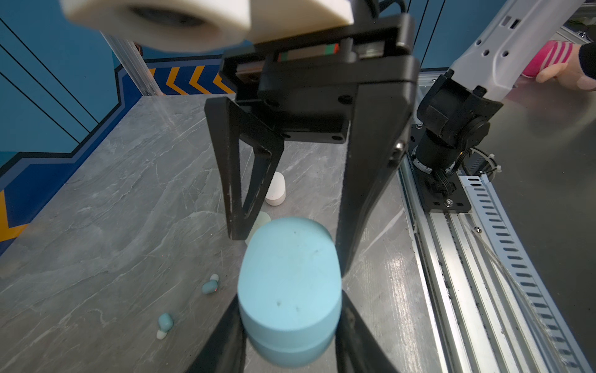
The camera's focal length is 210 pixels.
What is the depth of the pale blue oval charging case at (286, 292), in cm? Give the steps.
True span ≈ 3.9 cm
Endpoints: (237, 293), (341, 291)
Apparent span = √((341 − 237)² + (293 − 291)²) = 104 px
Depth = focal length × true span ÷ apparent span = 210 × 3.9 ÷ 104 = 7.9 cm
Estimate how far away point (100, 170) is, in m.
0.476
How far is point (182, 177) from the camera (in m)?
0.438
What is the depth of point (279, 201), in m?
0.366
